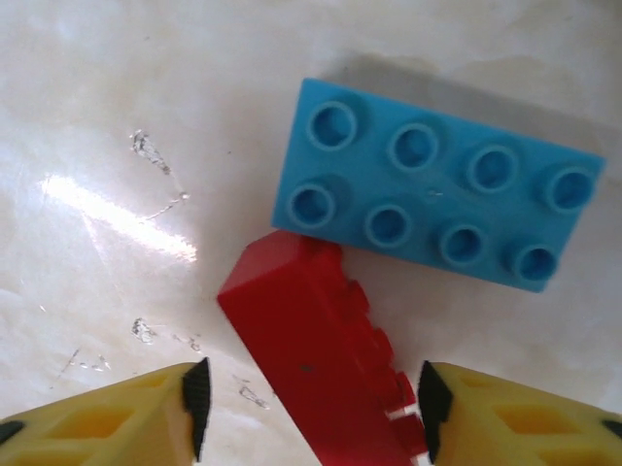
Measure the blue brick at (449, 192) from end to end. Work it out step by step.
Actual span ≈ 6.2 cm
Edge pixels: (288, 151), (574, 225)
Apparent span = sqrt((574 - 288)^2 + (225 - 151)^2) = 295 px
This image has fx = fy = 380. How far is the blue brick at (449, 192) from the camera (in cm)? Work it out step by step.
Distance from the camera = focal length * actual span / apparent span = 380 * 6.2 / 295 = 8.0 cm
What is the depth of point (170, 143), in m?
0.098
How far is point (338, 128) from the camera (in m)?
0.076
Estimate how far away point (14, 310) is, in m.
0.115
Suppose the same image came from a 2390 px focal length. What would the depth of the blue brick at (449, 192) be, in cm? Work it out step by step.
Distance from the camera = focal length * actual span / apparent span = 2390 * 6.2 / 295 = 50.2 cm
